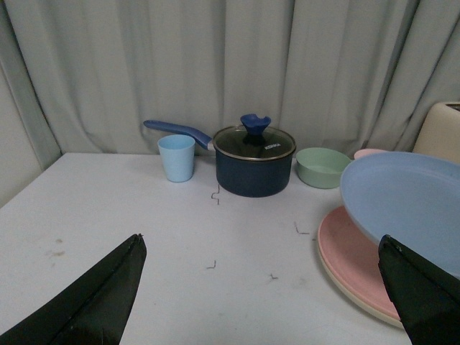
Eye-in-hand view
Move the blue plate located at (x=399, y=194), not the camera: which way, horizontally, gets it centred in the image?
left
Compared with the blue plate located at (x=399, y=194), is the pink plate located at (x=348, y=254) down or up in the picture?
down
Measured from the camera, is the pink plate located at (x=348, y=254) farther or closer than the green bowl located at (x=321, y=165)?
closer
Going by the image alone, is the blue cup on the right or the left of the pink plate located at (x=348, y=254)?
left
The blue plate located at (x=399, y=194) is fixed in place; which horizontal direction should the green bowl located at (x=321, y=165) be shifted to reach it?
right
